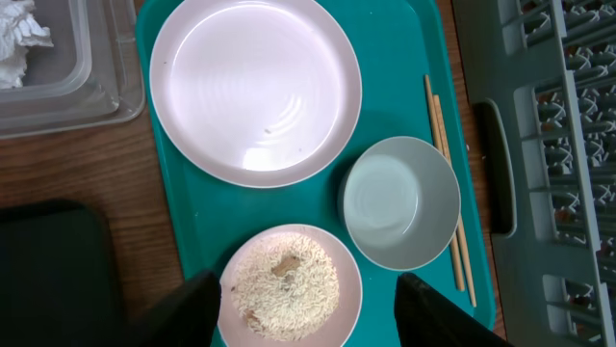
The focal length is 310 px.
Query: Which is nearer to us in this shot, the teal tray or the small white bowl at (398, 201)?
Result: the teal tray
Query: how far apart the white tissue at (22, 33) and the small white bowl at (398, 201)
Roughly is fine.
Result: 34 centimetres
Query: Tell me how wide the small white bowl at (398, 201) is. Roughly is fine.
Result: 12 centimetres
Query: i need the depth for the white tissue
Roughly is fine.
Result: 22 centimetres
